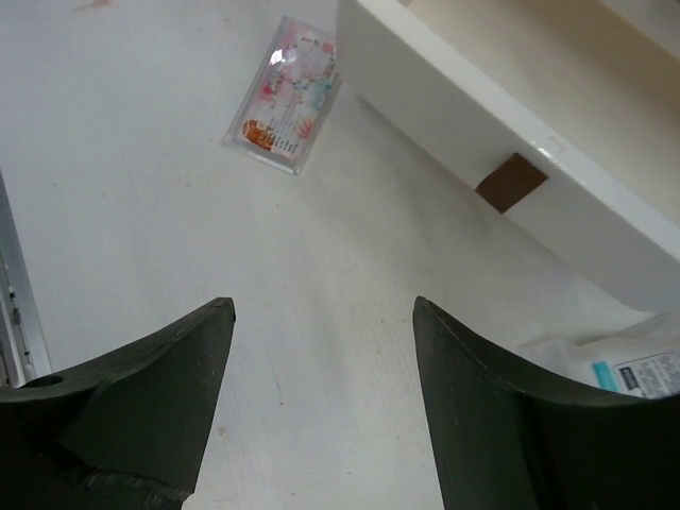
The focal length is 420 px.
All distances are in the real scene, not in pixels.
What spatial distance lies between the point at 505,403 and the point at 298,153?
0.927 ft

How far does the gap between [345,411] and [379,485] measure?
2.38 inches

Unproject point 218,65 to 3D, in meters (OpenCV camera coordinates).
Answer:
(-0.101, -0.162, 0.341)

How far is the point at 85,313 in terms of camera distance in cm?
31.3

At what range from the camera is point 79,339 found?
12.25 inches

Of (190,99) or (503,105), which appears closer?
(503,105)

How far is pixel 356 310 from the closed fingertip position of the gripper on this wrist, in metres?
0.180

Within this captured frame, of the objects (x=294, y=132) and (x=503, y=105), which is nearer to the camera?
(x=503, y=105)

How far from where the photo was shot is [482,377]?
80 millimetres

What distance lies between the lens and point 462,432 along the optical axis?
0.305ft

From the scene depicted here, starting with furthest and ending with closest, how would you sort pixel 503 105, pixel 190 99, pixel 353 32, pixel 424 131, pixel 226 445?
pixel 190 99, pixel 226 445, pixel 424 131, pixel 353 32, pixel 503 105

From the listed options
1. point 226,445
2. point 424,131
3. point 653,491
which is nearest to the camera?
point 653,491

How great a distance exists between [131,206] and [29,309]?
4.26 inches

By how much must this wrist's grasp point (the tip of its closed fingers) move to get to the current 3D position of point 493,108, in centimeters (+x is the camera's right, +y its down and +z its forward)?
(7.7, -8.7, 4.2)

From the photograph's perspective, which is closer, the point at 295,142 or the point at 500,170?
the point at 500,170

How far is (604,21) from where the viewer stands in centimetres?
26.1

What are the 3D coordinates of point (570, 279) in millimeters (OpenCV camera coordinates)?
(189, 15, 340)

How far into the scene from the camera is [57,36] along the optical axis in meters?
0.335

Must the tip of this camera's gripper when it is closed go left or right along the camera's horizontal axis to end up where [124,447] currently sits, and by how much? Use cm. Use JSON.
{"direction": "left", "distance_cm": 3.3}

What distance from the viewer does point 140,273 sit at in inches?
12.57

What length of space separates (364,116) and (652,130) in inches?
7.88

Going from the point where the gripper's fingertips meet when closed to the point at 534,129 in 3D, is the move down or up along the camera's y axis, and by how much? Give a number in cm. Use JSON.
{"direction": "up", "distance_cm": 7.8}

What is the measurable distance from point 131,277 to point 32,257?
0.077 m

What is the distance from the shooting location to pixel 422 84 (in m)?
0.211

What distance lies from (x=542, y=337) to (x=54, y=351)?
378 millimetres

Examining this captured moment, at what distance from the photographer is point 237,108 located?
33.8 centimetres

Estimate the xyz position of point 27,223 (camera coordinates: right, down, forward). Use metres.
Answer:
(-0.242, -0.029, 0.318)
